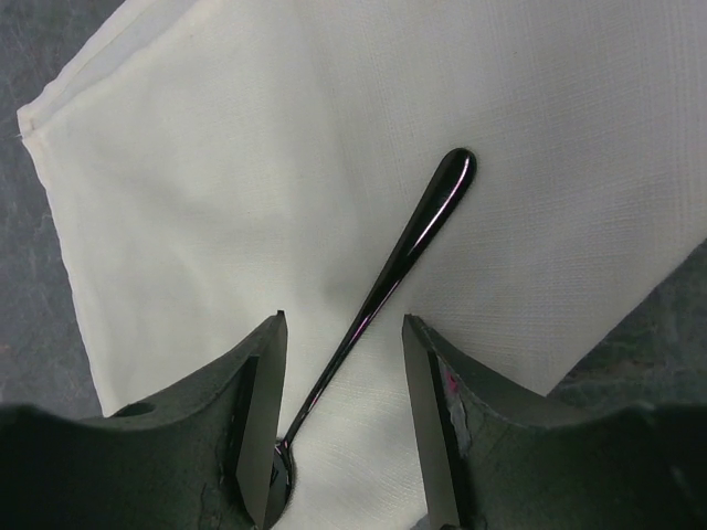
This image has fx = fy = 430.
[request] how far is it point (368, 117) to point (426, 465)
Options: 11 centimeters | 6 centimeters | 21 centimeters | 3 centimeters
[reply] 11 centimeters
[request] depth from camera for point (303, 24)
Options: 59 centimeters | 15 centimeters | 30 centimeters | 114 centimeters
[reply] 15 centimeters
[request] I want to know how far point (426, 465) is from the camera.
Options: 5 centimeters | 11 centimeters
[reply] 11 centimeters
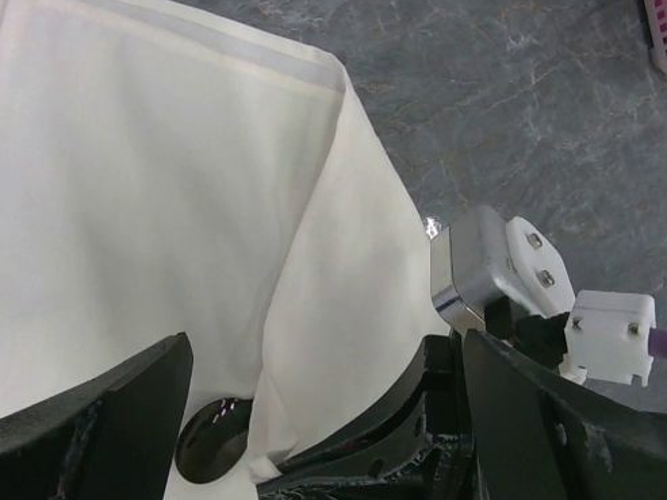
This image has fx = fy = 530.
[request] how far is it point (110, 137) to point (598, 270)
Options: 38 centimeters | 64 centimeters | 22 centimeters | 109 centimeters
[reply] 38 centimeters
[request] depth from camera for point (110, 137)
Options: 47 centimeters | 29 centimeters | 74 centimeters
[reply] 29 centimeters
[request] I want to know how far point (11, 95) is from the camera.
Options: 55 centimeters | 27 centimeters
[reply] 27 centimeters
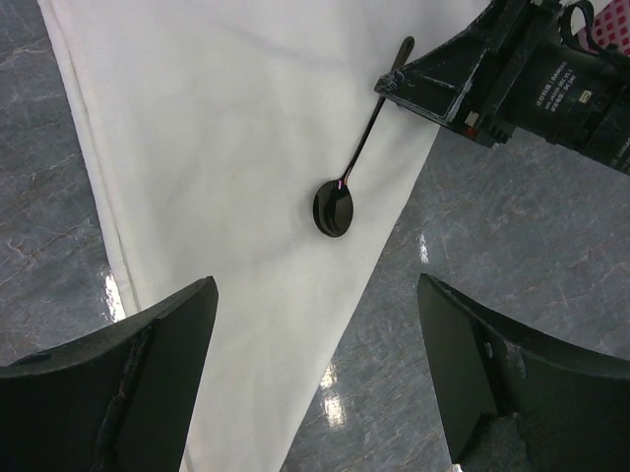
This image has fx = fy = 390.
[request] how far is it point (123, 48) to point (214, 264)
Options: 17 centimeters | 8 centimeters
[reply] 17 centimeters
[request] depth from camera for point (508, 187)
Options: 85 centimeters | 20 centimeters | 41 centimeters
[reply] 41 centimeters
[request] I want to know how far point (221, 82) is from the camera.
Options: 15 centimeters | 30 centimeters
[reply] 30 centimeters
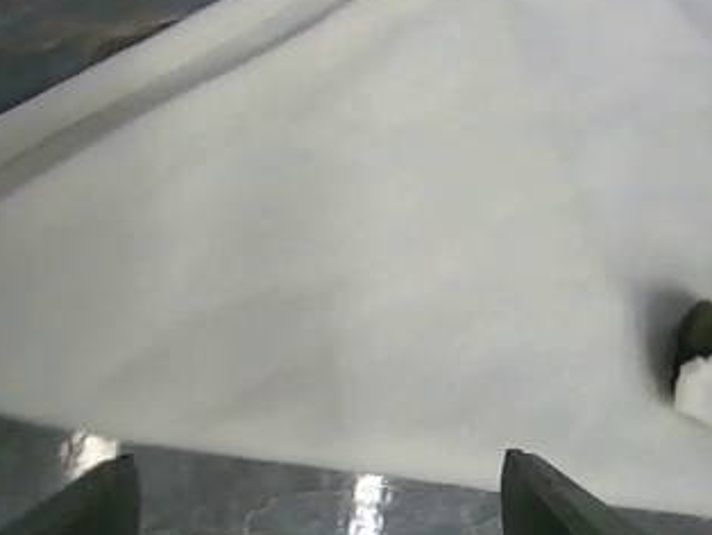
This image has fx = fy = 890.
[request] how far is it point (243, 456) to point (21, 395)
Options: 6 centimeters | 2 centimeters | 1 centimeter | 4 centimeters
[reply] 6 centimeters
[request] depth from camera for point (209, 37)
Options: 22 centimeters | 14 centimeters
[reply] 22 centimeters
[request] I want to know how far point (243, 456) is from the camera.
Options: 12 centimeters | 24 centimeters | 3 centimeters | 6 centimeters
[reply] 24 centimeters
